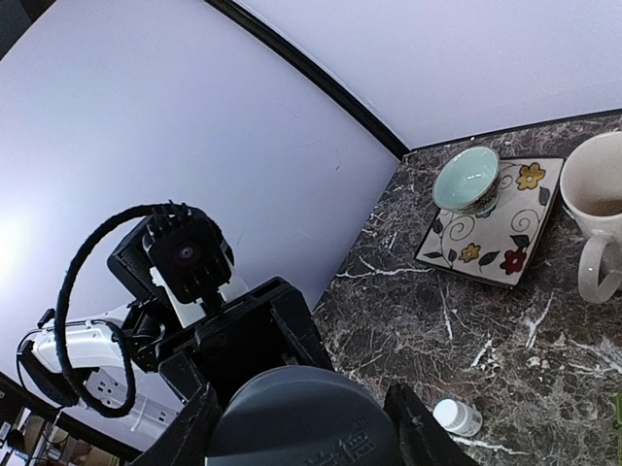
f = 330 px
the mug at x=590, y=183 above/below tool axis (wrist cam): 3.3 cm up
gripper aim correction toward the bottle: 14.8 cm to the right, 18.3 cm down
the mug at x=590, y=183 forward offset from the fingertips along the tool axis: 15.5 cm
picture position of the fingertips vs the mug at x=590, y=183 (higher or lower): lower
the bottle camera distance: 26.1 cm
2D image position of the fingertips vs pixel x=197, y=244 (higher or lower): lower
